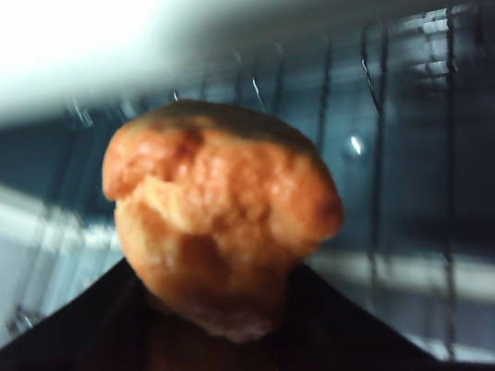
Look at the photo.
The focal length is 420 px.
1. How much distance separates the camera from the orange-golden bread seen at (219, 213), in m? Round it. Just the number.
0.08
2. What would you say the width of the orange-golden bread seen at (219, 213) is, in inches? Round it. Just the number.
2
